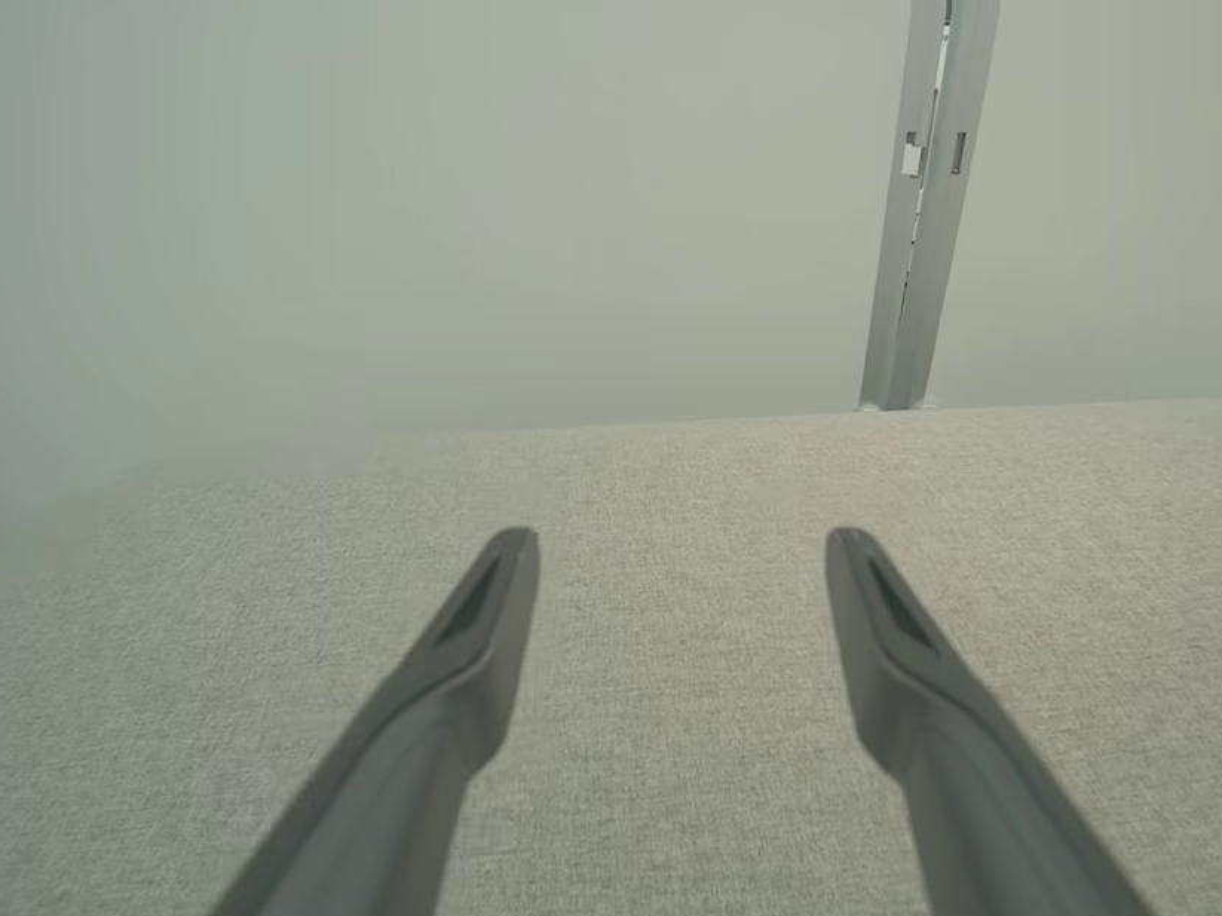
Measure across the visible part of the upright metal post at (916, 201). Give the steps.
True size ≈ 7.2 cm
Endpoints: (889, 198), (962, 208)
Apparent size = √((962 − 889)² + (208 − 198)²) = 74 px
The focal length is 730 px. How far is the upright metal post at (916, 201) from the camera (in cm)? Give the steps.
Depth = focal length × true size ÷ apparent size = 730 × 7.2 ÷ 74 = 71.0 cm
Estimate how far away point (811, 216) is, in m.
0.670
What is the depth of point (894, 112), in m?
0.630
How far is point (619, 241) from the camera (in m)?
0.669
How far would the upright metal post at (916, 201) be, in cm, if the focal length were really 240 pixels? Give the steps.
Depth = focal length × true size ÷ apparent size = 240 × 7.2 ÷ 74 = 23.4 cm
